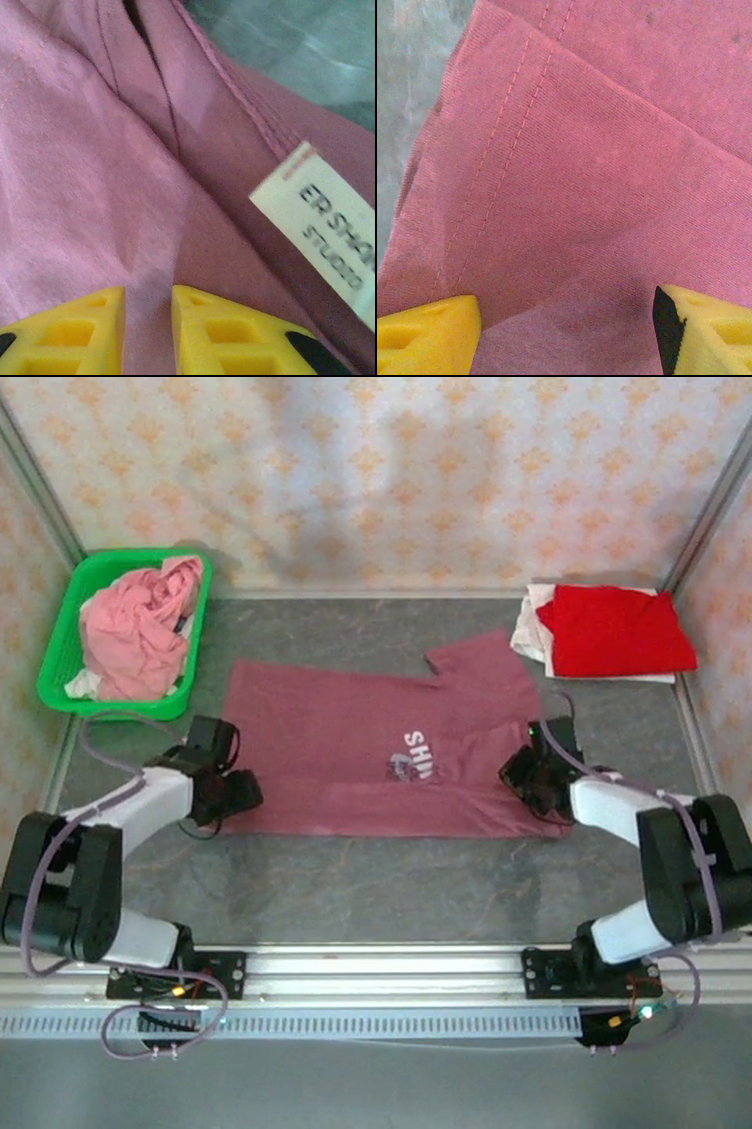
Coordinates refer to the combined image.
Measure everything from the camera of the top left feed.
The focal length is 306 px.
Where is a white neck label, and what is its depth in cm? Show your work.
Position in the image: (328, 234)
Endpoints: (312, 266), (373, 210)
Size in the image = √((373 - 312)² + (266 - 210)²) = 83 px
True size ≈ 1.9 cm
Distance from the camera = focal length × true size / size in the image = 306 × 1.9 / 83 = 7.0 cm
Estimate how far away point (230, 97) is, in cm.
8.3
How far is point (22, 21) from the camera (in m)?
0.110
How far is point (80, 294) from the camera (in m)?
0.115
